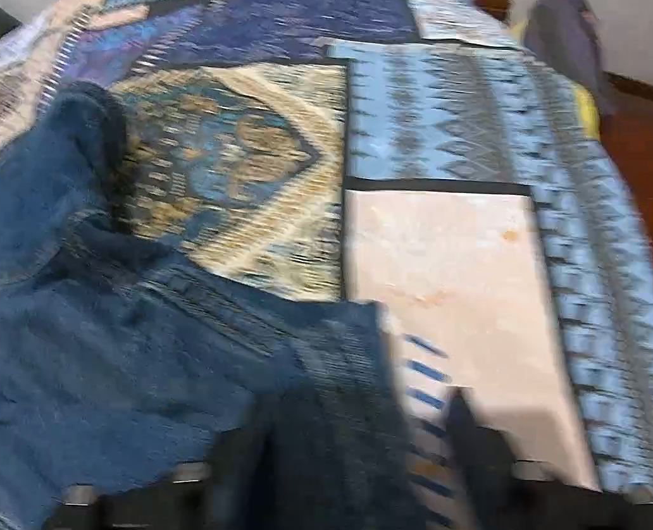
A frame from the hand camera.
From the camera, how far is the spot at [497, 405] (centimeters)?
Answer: Maybe 12.7 cm.
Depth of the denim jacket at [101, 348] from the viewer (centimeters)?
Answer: 12.2 cm, roughly.
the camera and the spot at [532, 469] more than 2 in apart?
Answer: yes
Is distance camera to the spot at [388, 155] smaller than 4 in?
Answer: no
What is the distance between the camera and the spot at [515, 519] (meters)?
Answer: The spot at [515, 519] sits about 0.060 m away.
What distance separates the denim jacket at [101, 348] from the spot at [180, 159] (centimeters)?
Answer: Roughly 10.0 cm.
